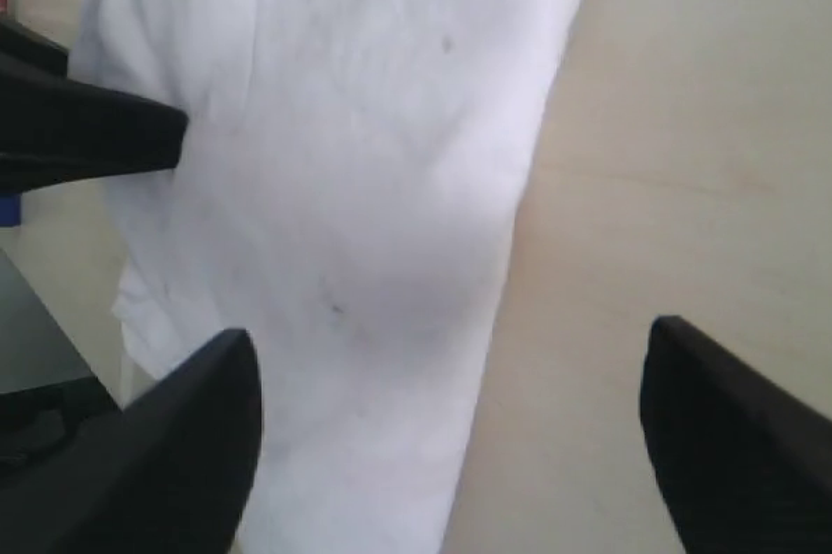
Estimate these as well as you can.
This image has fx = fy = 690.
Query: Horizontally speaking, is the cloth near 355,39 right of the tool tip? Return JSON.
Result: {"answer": false}
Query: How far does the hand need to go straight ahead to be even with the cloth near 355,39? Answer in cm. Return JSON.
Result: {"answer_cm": 9.9}
